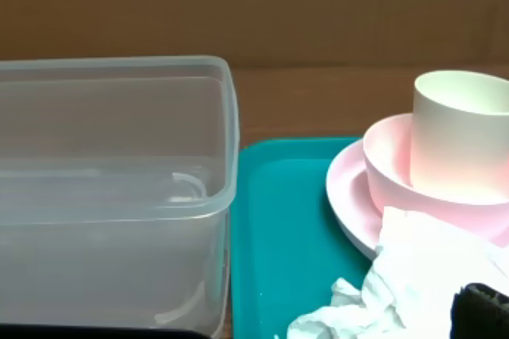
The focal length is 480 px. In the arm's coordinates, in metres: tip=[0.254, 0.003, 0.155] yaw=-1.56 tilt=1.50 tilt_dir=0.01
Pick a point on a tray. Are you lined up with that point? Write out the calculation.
Tray: pixel (286, 251)
Going straight down, the gripper lands: below the picture
Gap right in the picture: about 0.039 m
Gap up in the picture: about 0.181 m
Picture right, in the arm's axes = (cos(yaw), sin(yaw)) = (cos(-1.56), sin(-1.56)) = (0.011, -1.000)
Picture up, in the arm's axes = (-sin(yaw), cos(yaw)) = (1.000, 0.011)
Move = gap right * picture right + gap up * picture up = 0.039 * (0.011, -1.000) + 0.181 * (1.000, 0.011) = (0.181, -0.037) m
Target = tip + move = (0.254, 0.003) + (0.181, -0.037) = (0.435, -0.034) m
Length of the move = sqrt(0.181^2 + (-0.037)^2) = 0.185 m
Lined up (within 0.02 m)? 0.185 >= 0.02, so no
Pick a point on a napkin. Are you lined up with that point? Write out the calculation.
Napkin: pixel (418, 307)
Going straight down, the gripper lands: below the picture
Gap right in the picture: about 0.100 m
Gap up in the picture: about 0.105 m
Picture right, in the arm's axes = (cos(yaw), sin(yaw)) = (cos(-1.56), sin(-1.56)) = (0.011, -1.000)
Picture up, in the arm's axes = (-sin(yaw), cos(yaw)) = (1.000, 0.011)
Move = gap right * picture right + gap up * picture up = 0.100 * (0.011, -1.000) + 0.105 * (1.000, 0.011) = (0.106, -0.099) m
Target = tip + move = (0.254, 0.003) + (0.106, -0.099) = (0.360, -0.096) m
Length of the move = sqrt(0.106^2 + (-0.099)^2) = 0.145 m
Lined up (within 0.02 m)? 0.145 >= 0.02, so no
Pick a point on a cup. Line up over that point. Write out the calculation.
Cup: pixel (472, 131)
Going straight down, the gripper lands: below the picture
Gap right in the picture: about 0.160 m
Gap up in the picture: about 0.206 m
Picture right, in the arm's axes = (cos(yaw), sin(yaw)) = (cos(-1.56), sin(-1.56)) = (0.011, -1.000)
Picture up, in the arm's axes = (-sin(yaw), cos(yaw)) = (1.000, 0.011)
Move = gap right * picture right + gap up * picture up = 0.160 * (0.011, -1.000) + 0.206 * (1.000, 0.011) = (0.208, -0.158) m
Target = tip + move = (0.254, 0.003) + (0.208, -0.158) = (0.462, -0.155) m
Length of the move = sqrt(0.208^2 + (-0.158)^2) = 0.261 m
Lined up to begin with (within 0.02 m)? 0.261 >= 0.02, so no
